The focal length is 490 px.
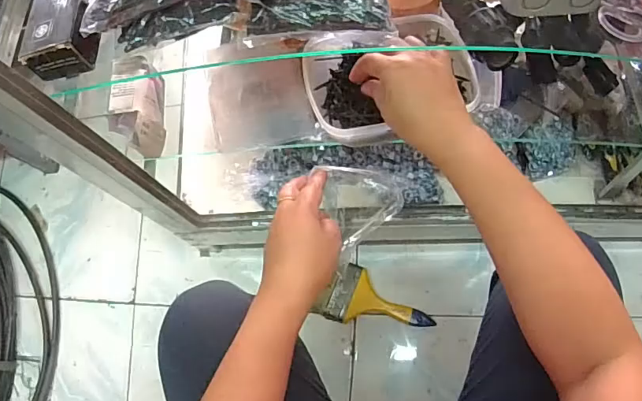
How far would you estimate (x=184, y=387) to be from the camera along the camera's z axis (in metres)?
0.431

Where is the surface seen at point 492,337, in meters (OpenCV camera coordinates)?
(0.172, 0.124, 0.439)

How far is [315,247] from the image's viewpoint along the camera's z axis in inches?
15.84

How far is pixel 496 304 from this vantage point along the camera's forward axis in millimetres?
440

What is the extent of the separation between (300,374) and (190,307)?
12.5cm

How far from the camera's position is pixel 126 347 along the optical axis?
0.838 meters

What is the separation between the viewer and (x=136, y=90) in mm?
514

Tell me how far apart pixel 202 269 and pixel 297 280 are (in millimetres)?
517

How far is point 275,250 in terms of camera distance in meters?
0.416

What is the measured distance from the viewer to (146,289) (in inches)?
33.94

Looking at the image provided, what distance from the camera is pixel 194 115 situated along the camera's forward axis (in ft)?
2.558

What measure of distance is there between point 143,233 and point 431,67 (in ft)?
2.245

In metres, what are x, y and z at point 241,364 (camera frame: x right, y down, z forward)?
(-0.060, 0.127, 0.358)

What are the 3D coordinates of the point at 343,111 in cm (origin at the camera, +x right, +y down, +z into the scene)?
(2.6, -9.3, 50.7)

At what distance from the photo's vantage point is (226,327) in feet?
1.486

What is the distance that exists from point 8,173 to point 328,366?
2.831 ft

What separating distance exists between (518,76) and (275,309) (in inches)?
19.93
